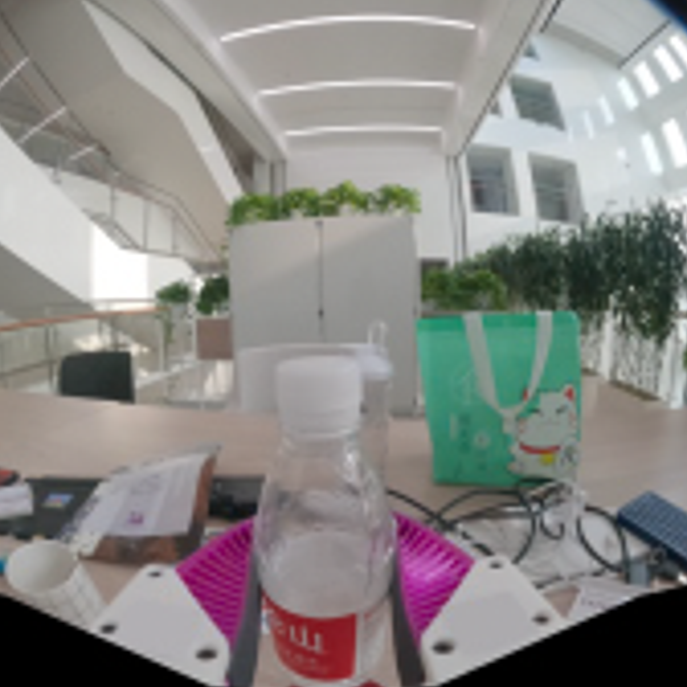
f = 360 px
- Need depth of the spot at pixel (190,247) from the camera. Use metres.
- It's about 5.53 m away.
- Need depth of the spot at pixel (124,149) from the camera. Use metres.
- It's about 4.09 m away.
- Need depth of the spot at pixel (570,169) from the camera. Use metres.
- It's about 4.86 m away.
- Need depth of the spot at pixel (47,218) from the camera. Use metres.
- It's about 2.63 m away.
- Need depth of the spot at pixel (34,255) from the camera. Use metres.
- It's about 2.51 m away.
